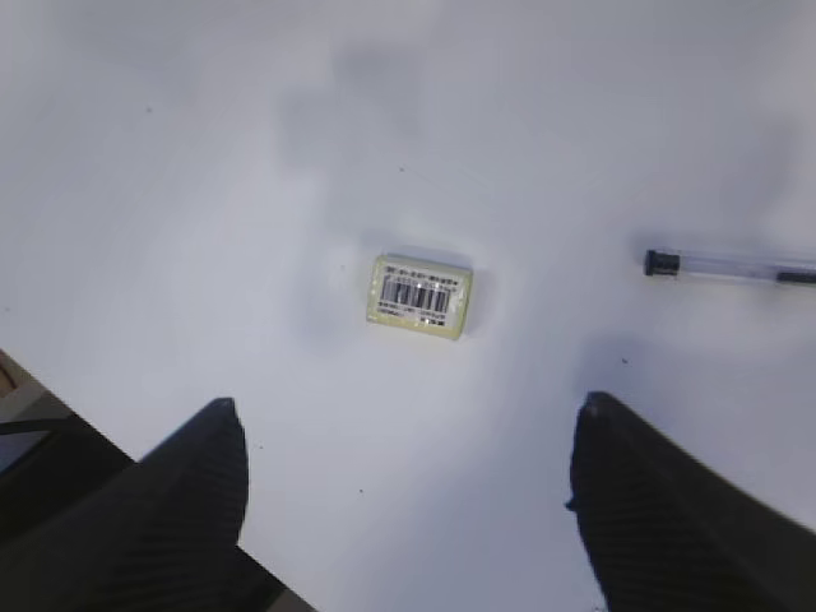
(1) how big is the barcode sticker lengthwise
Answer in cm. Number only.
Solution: 3.1
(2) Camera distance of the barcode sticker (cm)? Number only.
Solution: 19.9
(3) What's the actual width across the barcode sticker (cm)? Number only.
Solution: 2.2
